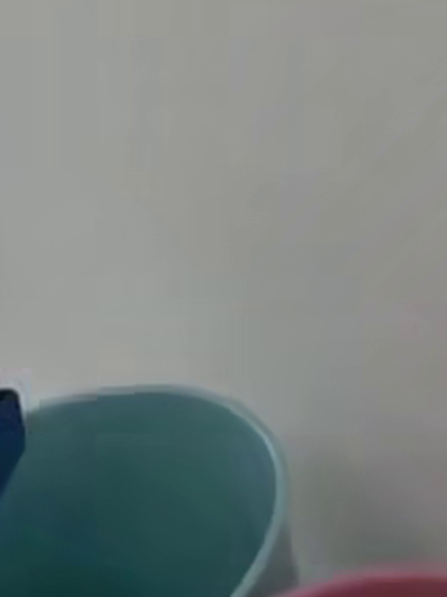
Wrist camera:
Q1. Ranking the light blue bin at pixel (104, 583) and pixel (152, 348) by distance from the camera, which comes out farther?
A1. pixel (152, 348)

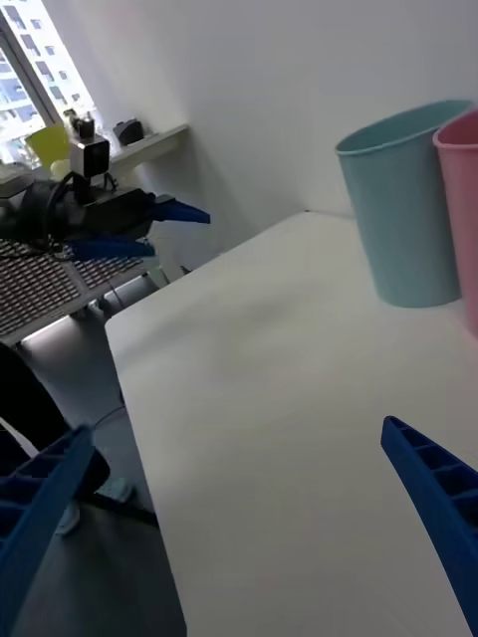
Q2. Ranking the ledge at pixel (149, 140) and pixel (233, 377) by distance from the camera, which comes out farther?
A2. ledge at pixel (149, 140)

